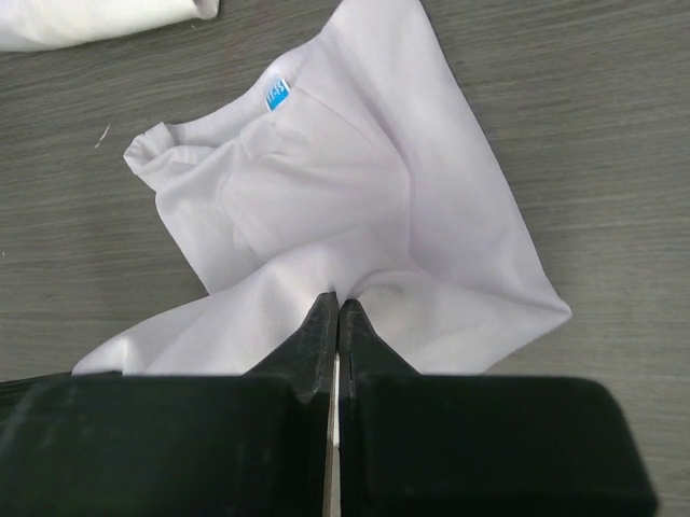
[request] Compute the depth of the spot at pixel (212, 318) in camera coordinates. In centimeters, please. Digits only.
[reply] 18.0
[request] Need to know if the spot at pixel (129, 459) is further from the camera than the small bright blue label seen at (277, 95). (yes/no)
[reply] No.
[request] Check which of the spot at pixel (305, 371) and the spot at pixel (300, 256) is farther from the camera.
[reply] spot at pixel (300, 256)
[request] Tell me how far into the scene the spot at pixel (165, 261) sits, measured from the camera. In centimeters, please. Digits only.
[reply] 31.9
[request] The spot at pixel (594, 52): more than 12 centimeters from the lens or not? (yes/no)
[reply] Yes.
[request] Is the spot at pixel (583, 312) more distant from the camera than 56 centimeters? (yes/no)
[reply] No.
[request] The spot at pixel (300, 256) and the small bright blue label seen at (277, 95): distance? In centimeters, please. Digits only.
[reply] 13.9
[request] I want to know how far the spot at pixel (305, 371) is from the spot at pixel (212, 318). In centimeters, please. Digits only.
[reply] 11.0
